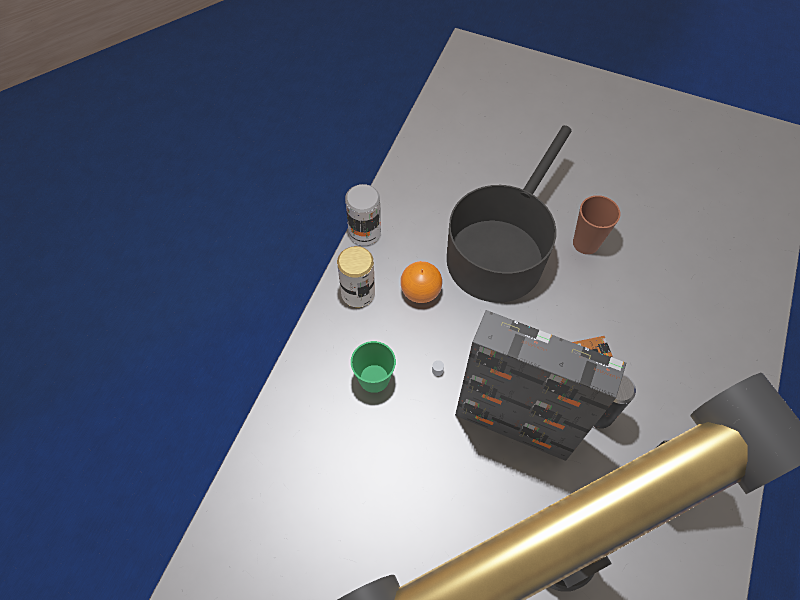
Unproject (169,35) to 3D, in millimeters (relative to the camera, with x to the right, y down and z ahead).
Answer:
(-1004, -1153, 3010)

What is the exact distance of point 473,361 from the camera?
1011 mm

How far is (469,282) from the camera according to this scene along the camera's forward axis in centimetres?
131.0

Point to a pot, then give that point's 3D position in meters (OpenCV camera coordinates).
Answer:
[503, 236], at (0.211, -0.130, 1.410)

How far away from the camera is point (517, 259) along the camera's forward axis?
138.4 cm

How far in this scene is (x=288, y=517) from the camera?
114.3 cm

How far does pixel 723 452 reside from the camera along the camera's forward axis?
596mm

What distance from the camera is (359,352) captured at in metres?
1.218

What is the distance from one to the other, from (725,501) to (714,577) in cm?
12.8

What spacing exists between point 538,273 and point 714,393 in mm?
383

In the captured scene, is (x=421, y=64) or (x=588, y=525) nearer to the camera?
(x=588, y=525)

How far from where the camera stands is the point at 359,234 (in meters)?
1.363

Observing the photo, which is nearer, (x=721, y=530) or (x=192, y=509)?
(x=721, y=530)

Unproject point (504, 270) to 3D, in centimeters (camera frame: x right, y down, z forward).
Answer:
(20.7, -5.9, 137.1)

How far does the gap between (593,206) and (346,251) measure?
49.6 centimetres

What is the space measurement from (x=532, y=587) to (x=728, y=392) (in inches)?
9.51

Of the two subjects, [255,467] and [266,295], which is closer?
[255,467]

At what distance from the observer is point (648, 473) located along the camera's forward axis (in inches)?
23.60
